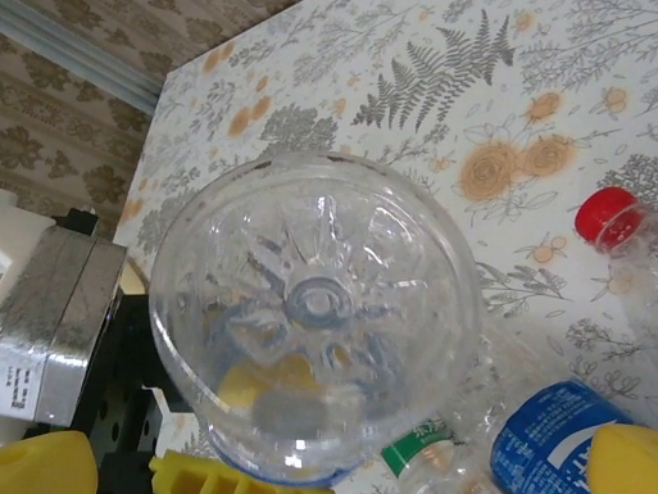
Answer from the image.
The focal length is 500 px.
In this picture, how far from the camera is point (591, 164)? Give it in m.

0.305

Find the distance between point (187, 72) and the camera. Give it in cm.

79.9

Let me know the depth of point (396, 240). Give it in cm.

12.0

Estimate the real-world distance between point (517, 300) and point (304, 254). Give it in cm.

23.0

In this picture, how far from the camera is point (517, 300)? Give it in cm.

30.9

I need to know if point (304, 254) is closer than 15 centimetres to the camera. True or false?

true

